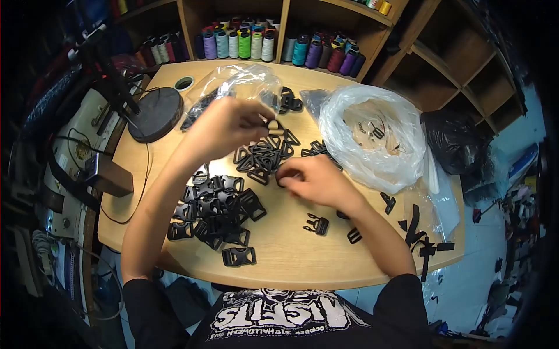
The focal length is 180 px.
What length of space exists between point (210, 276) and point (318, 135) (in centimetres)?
38.8

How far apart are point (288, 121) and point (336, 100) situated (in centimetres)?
12.5

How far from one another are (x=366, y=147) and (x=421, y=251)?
1.100 ft

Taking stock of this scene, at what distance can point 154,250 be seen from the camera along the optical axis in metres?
0.213

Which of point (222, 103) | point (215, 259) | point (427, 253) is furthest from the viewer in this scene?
point (427, 253)

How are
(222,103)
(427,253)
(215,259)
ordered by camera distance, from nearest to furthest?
(222,103) → (215,259) → (427,253)

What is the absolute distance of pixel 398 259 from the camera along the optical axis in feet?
0.797

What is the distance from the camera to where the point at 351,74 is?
1.986ft

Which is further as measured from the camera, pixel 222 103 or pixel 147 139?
pixel 147 139

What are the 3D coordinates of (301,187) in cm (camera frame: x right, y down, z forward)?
(3.6, 0.7, 26.9)

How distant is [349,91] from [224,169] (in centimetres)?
33.2

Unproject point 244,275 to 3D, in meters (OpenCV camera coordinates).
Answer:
(-0.064, 0.177, 0.306)

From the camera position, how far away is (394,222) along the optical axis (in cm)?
36.5

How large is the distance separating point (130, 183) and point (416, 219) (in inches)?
27.89

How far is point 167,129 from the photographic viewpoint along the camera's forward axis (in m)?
0.353

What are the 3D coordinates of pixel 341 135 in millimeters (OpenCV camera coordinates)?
(138, -104, 366)

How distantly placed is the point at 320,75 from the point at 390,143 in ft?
0.939

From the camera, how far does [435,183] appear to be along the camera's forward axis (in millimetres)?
385

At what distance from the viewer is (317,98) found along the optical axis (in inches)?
16.47

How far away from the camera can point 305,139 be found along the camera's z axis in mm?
397

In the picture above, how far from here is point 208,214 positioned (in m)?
0.311

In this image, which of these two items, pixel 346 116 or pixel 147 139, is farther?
pixel 346 116
